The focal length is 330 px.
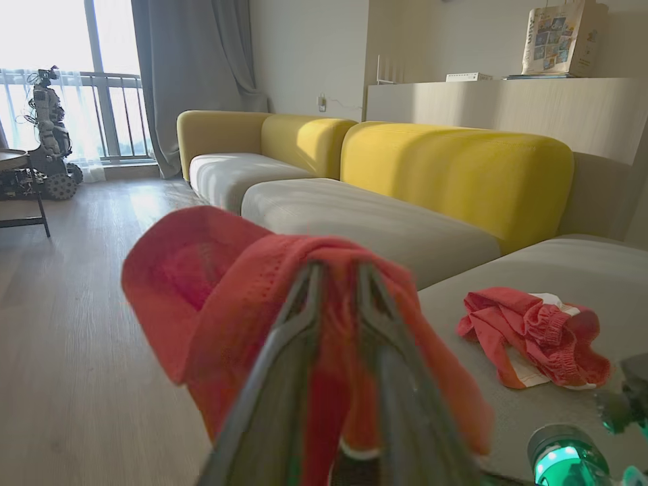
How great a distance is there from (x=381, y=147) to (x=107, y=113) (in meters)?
2.969

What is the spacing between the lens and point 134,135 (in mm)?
3387

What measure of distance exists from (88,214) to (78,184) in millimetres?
929

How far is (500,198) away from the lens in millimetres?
1121

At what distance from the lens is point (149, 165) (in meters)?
3.395

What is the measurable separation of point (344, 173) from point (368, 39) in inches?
36.36

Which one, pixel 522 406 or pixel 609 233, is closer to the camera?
pixel 522 406

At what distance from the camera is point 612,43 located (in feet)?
3.764

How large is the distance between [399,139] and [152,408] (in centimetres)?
136.3

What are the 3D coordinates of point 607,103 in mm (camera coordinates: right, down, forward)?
(974, -481, 1033)

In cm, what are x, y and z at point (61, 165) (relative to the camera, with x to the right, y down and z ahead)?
(-205.7, -60.9, 267.5)

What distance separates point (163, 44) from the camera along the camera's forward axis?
3105 millimetres

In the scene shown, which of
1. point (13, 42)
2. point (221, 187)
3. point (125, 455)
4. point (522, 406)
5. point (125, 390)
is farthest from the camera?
point (13, 42)

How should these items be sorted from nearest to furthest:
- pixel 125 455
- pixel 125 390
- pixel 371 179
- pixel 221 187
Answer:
pixel 125 455 < pixel 125 390 < pixel 371 179 < pixel 221 187

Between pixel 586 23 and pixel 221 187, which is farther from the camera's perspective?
pixel 221 187

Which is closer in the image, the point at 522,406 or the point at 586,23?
the point at 522,406

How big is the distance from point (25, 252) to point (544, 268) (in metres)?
2.263

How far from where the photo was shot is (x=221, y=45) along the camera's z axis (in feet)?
10.792

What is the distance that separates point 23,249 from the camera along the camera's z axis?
69.40 inches

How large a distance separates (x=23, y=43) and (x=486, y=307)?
3.909m

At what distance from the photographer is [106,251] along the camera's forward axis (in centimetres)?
175.5

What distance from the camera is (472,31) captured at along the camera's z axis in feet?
5.735

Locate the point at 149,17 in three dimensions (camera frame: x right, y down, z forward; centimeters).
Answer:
(-158.6, -204.6, 299.4)
